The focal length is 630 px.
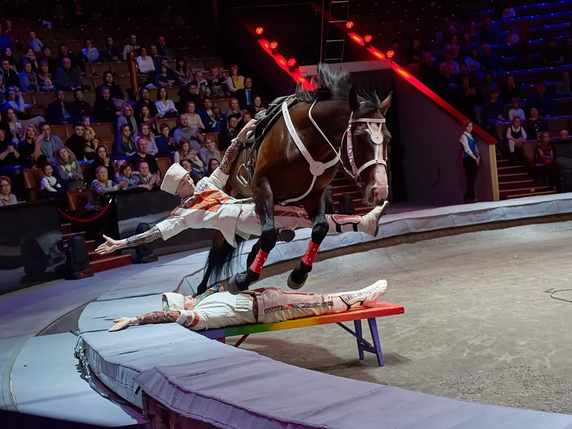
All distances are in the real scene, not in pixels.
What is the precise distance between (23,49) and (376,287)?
8.97 meters

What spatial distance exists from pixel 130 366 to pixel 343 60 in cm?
1104

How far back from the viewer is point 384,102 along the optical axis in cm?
376

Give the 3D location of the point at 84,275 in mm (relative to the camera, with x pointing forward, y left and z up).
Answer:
(6944, 2209, -668)

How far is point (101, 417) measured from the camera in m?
2.96

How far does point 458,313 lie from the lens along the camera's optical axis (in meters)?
4.86

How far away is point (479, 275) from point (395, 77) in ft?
21.2

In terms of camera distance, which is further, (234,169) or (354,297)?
(234,169)

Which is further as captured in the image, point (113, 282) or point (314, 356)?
point (113, 282)

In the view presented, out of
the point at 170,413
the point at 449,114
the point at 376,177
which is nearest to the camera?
the point at 170,413

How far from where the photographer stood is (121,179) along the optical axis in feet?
26.5

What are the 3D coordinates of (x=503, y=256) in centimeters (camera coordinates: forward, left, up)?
(699, -242, -47)

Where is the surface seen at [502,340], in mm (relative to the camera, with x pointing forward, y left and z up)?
(4063, -1397, -810)

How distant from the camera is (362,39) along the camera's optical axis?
12.9m

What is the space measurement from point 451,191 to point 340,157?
7625 millimetres

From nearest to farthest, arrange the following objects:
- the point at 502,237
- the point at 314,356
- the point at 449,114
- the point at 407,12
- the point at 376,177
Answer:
the point at 376,177
the point at 314,356
the point at 502,237
the point at 449,114
the point at 407,12

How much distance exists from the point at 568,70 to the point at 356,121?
11.0m

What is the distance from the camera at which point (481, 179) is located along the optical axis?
10.4m

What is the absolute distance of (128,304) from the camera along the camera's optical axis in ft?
14.7

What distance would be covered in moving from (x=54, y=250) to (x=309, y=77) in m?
6.12

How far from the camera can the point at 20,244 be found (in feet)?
21.5

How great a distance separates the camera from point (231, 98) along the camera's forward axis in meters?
10.9

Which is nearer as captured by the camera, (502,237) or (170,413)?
(170,413)
